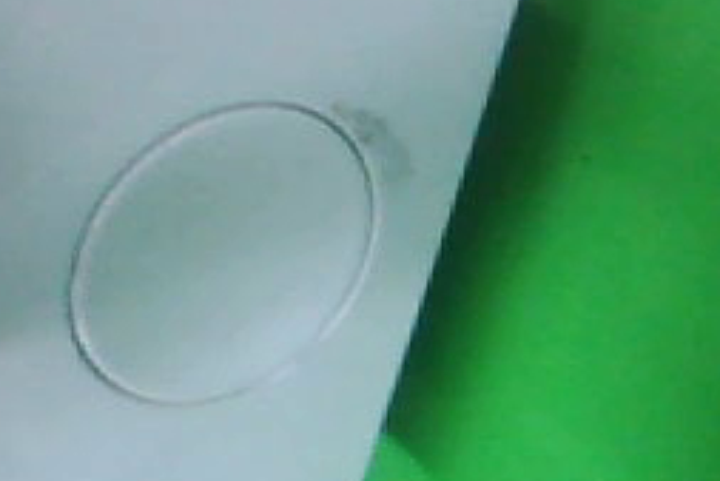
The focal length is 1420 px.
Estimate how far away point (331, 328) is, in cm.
15.6
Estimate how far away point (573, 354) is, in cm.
16.9
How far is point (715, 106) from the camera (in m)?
0.148
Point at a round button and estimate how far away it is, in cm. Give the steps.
Pixel: (226, 249)
Edges: (96, 370), (348, 139)
Span in pixels = √((348 - 96)² + (370 - 139)²) = 342 px
True span ≈ 3.4 cm
Distance = focal length · true span / span in pixels = 1420 · 3.4 / 342 = 14.1 cm
